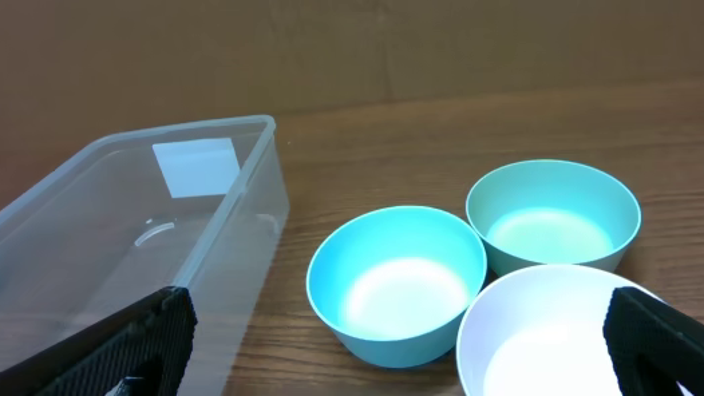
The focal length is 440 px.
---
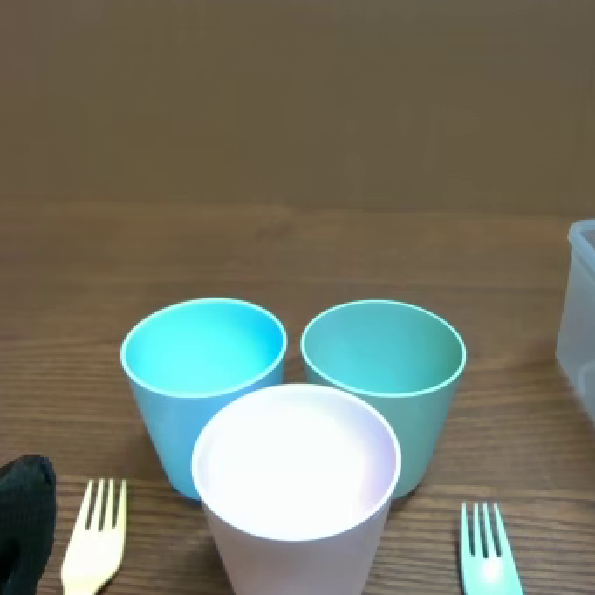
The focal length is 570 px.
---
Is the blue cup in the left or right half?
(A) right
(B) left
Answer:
(B)
